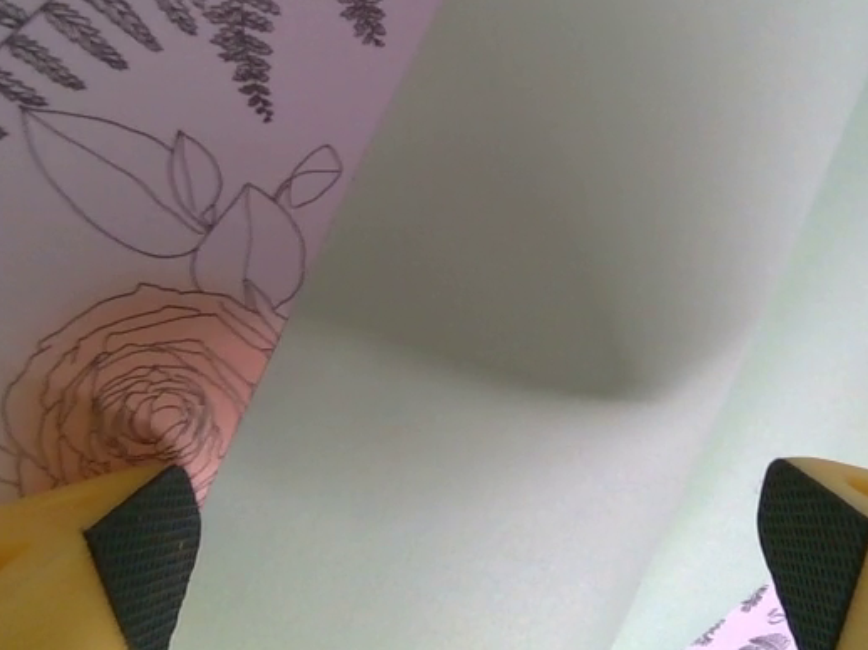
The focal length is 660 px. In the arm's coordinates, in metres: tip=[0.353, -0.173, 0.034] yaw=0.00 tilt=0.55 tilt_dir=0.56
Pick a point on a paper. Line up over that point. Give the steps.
Paper: pixel (175, 34)
Where the gripper would land: (423, 438)
Gap right in the image: about -0.034 m
Gap up in the image: about 0.064 m
Image right, in the arm's axes = (cos(yaw), sin(yaw)) = (cos(0.00), sin(0.00)) = (1.000, 0.000)
Image up, in the arm's axes = (-sin(yaw), cos(yaw)) = (0.000, 1.000)
Move = gap right * image right + gap up * image up = -0.034 * (1.000, 0.000) + 0.064 * (0.000, 1.000) = (-0.034, 0.064) m
New position = tip + move = (0.353, -0.173) + (-0.034, 0.064) = (0.319, -0.109) m
Distance to move = sqrt((-0.034)^2 + 0.064^2) = 0.072 m
Lined up before the move (within 0.02 m)? 0.072 >= 0.02, so no
